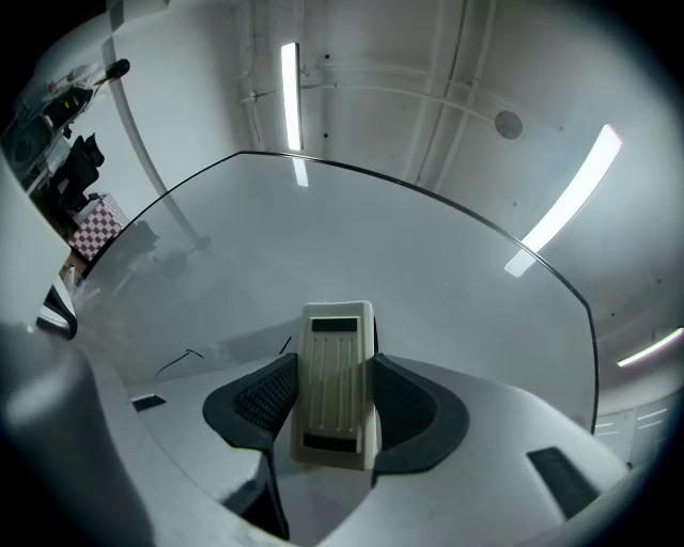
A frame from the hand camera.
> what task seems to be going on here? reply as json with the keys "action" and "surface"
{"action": "gripping or moving an object", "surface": "glossy white or grey tabletop"}
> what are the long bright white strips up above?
they're ceiling lights.
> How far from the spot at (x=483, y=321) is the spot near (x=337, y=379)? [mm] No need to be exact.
158 mm
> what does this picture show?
a fisheye view of a gripper with black fingers holding a pale, ridged rectangular object over a shiny light-coloured table, in a room with long ceiling lights and some clutter off to the left.
